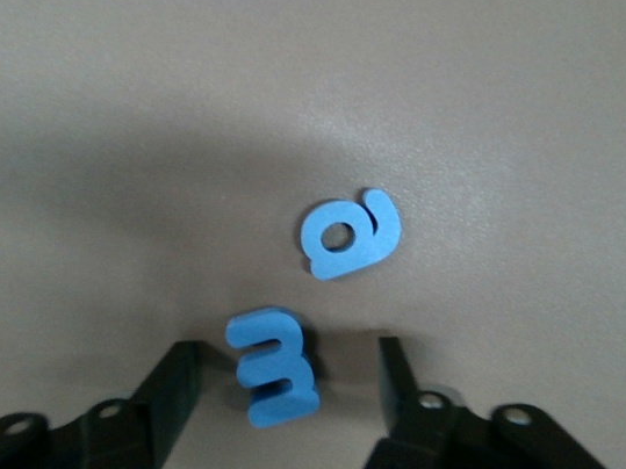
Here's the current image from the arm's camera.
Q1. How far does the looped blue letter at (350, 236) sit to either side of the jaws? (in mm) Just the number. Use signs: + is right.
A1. 22

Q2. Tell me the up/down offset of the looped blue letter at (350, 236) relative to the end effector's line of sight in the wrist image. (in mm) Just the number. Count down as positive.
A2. -46

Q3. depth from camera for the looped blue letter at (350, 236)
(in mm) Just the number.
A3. 153

